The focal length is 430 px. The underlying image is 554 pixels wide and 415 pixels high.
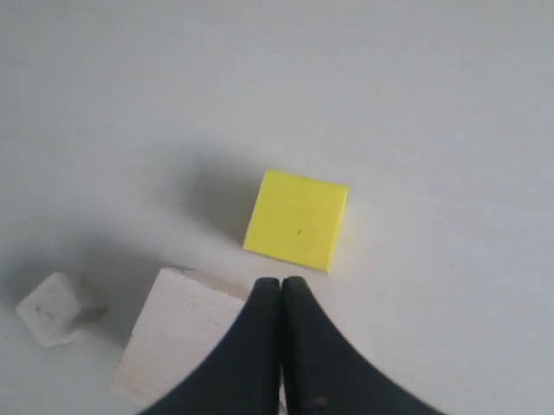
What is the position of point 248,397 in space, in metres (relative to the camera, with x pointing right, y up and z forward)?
(-0.004, -0.031, 0.064)

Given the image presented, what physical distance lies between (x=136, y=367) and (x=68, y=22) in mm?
359

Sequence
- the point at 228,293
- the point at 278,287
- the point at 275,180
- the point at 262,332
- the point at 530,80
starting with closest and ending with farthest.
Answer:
the point at 262,332 < the point at 278,287 < the point at 228,293 < the point at 275,180 < the point at 530,80

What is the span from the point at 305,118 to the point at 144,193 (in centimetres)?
15.8

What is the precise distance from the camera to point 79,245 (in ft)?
1.22

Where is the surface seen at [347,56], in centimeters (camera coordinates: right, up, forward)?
(6.5, 12.1, 38.7)

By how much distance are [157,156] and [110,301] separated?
0.425ft

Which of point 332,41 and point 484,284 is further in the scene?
point 332,41

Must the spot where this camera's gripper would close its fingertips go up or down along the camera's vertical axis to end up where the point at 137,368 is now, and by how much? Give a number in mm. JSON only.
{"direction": "down", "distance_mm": 74}

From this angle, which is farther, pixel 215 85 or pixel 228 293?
pixel 215 85

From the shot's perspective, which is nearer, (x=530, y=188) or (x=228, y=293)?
(x=228, y=293)

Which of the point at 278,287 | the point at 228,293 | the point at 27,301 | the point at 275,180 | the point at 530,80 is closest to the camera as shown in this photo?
the point at 278,287

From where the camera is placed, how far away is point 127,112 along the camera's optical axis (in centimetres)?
40.3

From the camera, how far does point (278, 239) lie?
289 millimetres

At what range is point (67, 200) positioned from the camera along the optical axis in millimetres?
387

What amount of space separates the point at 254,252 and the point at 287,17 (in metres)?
0.24

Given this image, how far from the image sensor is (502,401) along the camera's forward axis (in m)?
0.30

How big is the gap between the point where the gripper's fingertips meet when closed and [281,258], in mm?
165

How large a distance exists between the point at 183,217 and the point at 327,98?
0.538 ft

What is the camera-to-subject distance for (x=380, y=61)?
0.38m

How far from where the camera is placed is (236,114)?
0.39 meters

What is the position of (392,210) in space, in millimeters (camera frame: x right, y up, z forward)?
(94, -16, 342)

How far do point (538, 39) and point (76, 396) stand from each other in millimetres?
480

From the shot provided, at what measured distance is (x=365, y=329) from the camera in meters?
0.32

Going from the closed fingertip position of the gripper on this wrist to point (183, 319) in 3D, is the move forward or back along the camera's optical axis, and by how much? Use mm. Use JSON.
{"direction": "forward", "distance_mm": 144}

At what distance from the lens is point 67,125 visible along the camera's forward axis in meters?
0.41

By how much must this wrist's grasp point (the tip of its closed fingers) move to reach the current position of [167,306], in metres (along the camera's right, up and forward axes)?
(-0.069, -0.039, 0.147)
